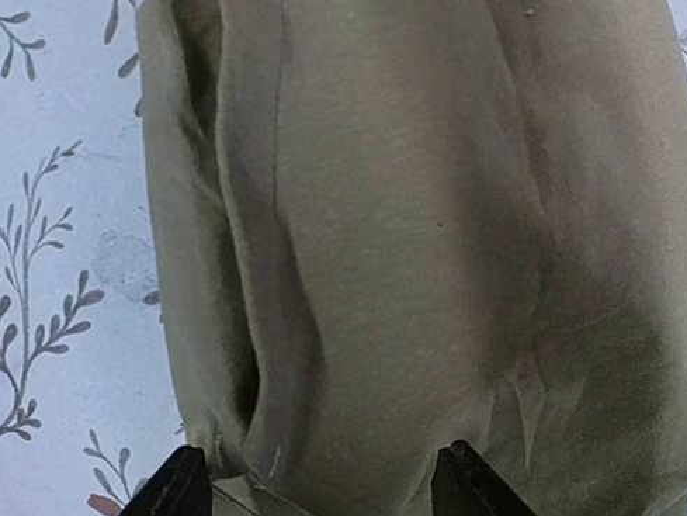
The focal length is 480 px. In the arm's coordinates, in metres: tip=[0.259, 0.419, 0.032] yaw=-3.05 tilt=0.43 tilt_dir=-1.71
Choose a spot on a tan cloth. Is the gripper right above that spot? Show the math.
Tan cloth: at (427, 183)
Where the gripper would land: (313, 428)
Offset right in the image ≈ 0.030 m
Offset up in the image ≈ 0.061 m
Image right, in the arm's axes = (cos(yaw), sin(yaw)) = (cos(-3.05), sin(-3.05)) = (-0.996, -0.091)
Image up, in the arm's axes = (-sin(yaw), cos(yaw)) = (0.091, -0.996)
Move = offset right × image right + offset up × image up = 0.030 × (-0.996, -0.091) + 0.061 × (0.091, -0.996) = (-0.024, -0.063) m
New position = tip + move = (0.259, 0.419) + (-0.024, -0.063) = (0.235, 0.356) m
Length of the move = √((-0.024)² + (-0.063)²) = 0.067 m
Lined up (within 0.02 m)? 0.067 ≥ 0.02, so no
